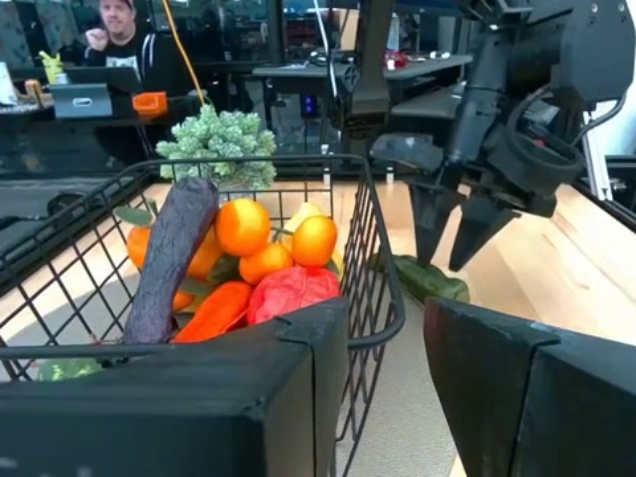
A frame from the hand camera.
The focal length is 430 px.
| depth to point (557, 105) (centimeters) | 31.5 |
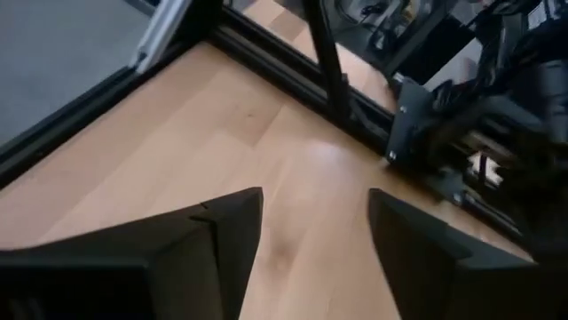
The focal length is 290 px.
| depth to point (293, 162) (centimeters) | 34.1 |
